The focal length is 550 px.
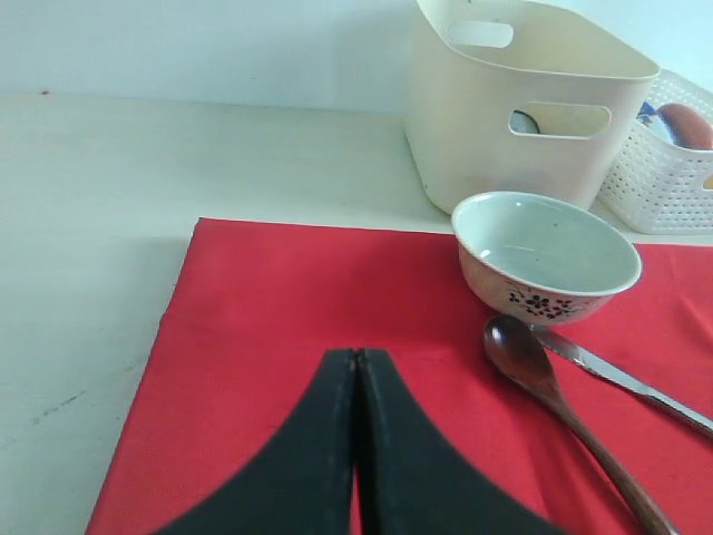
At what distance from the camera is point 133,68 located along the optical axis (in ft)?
2.05

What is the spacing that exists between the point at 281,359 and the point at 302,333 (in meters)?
0.03

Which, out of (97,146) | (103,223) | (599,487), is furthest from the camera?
(97,146)

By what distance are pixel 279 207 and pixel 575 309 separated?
26.3cm

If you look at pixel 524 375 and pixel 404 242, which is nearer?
pixel 524 375

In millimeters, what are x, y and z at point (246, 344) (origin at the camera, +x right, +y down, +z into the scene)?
(-66, 62, 335)

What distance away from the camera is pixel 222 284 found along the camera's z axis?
375mm

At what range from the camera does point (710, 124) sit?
540 millimetres

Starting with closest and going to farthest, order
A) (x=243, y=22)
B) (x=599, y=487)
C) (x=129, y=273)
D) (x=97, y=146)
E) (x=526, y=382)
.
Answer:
(x=599, y=487) → (x=526, y=382) → (x=129, y=273) → (x=97, y=146) → (x=243, y=22)

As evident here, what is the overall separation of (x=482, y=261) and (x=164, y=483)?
21.8 cm

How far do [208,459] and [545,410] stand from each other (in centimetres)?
18.8

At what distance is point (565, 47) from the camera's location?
59.3 cm

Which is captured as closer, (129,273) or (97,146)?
(129,273)

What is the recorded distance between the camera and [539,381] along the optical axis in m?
0.33

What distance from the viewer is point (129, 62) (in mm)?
620

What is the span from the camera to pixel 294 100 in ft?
2.17

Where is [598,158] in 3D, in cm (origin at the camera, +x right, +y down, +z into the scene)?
(20.1, -6.9, 45.5)

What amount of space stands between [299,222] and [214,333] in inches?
6.19

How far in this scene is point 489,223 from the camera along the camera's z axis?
0.42 m

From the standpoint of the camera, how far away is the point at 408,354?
0.34 m

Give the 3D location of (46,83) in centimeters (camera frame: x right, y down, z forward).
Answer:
(-34.8, -18.0, 62.6)

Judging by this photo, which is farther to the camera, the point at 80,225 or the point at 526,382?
the point at 80,225

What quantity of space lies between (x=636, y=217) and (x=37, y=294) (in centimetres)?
49.8
